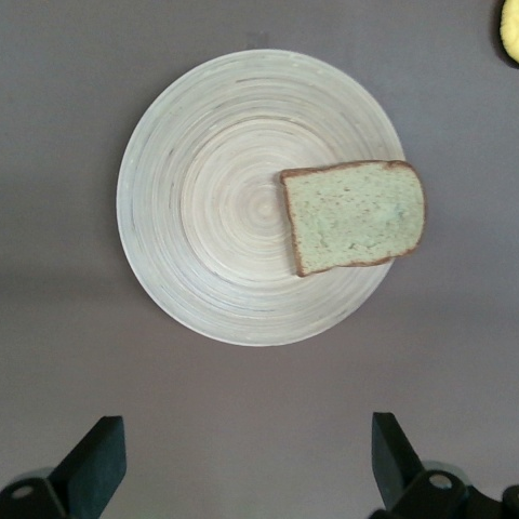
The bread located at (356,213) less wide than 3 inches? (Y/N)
N
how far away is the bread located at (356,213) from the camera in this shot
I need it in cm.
I'd estimate 43.8 centimetres.
